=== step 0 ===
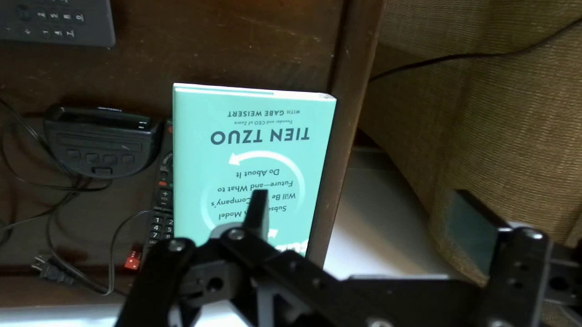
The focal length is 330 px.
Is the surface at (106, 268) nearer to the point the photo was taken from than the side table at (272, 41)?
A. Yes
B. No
B

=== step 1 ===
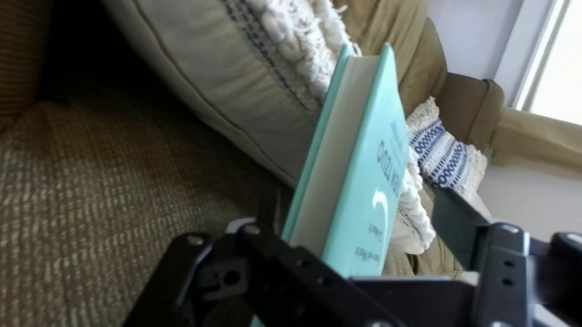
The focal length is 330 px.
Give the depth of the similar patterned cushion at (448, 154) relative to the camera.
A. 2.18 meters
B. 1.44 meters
B

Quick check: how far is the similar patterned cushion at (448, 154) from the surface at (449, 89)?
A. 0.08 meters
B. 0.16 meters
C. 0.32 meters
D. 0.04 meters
C

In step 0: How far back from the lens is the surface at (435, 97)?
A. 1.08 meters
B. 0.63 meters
B

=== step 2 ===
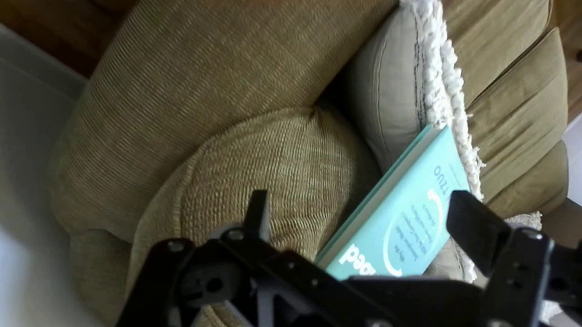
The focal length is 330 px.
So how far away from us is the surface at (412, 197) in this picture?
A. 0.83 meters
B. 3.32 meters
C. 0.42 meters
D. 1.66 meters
C

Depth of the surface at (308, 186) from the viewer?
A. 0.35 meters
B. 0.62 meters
A

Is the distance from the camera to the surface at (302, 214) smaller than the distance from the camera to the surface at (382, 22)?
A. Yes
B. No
A

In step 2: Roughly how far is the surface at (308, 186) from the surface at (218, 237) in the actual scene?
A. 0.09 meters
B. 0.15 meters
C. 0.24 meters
C

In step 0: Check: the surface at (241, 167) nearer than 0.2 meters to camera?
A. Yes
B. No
B

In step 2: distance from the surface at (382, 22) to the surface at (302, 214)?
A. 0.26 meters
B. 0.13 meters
A

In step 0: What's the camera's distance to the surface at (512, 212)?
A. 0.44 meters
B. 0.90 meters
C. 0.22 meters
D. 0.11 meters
A

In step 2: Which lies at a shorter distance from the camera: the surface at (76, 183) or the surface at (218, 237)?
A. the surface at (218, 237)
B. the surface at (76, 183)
A

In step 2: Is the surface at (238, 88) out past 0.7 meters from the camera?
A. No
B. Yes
A

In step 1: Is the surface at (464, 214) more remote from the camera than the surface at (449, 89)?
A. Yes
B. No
B

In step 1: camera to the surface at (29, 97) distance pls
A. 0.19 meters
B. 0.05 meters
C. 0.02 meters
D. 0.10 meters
A

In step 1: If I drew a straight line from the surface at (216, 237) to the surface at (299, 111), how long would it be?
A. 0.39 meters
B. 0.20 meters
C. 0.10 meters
C

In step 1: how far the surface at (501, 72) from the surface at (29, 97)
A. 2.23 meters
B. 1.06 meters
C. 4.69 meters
A

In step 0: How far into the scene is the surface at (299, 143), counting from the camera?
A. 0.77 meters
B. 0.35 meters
B

